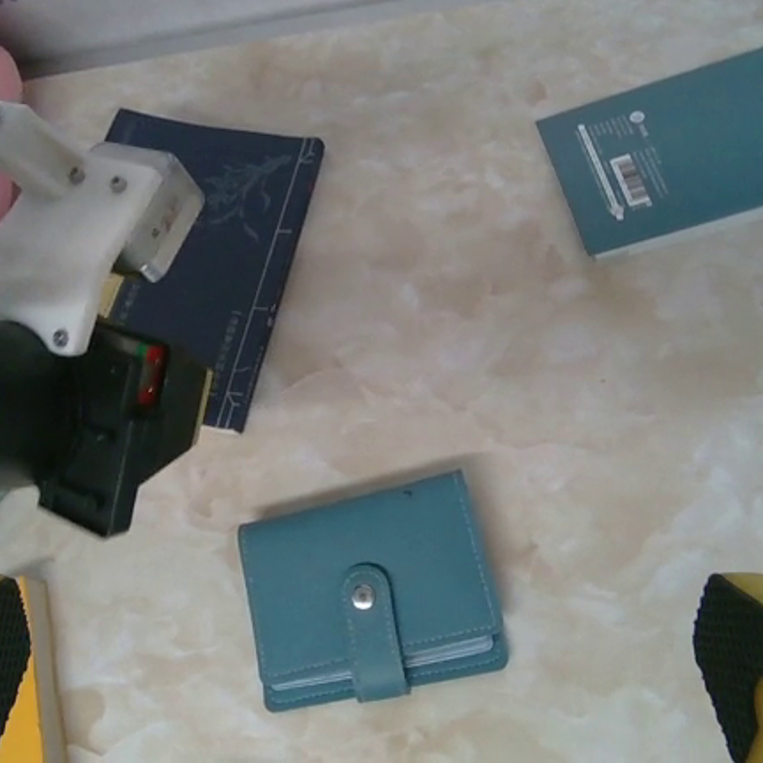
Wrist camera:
For the navy book seen at x=214, y=304 to stay on its side of the gripper but get farther away, must it move left or right in the camera's view? -> Left.
In image terms, which way, right or left, should the gripper shift to go from the navy book seen at x=214, y=304 over to the padded strap seen at x=368, y=599? -> Right.
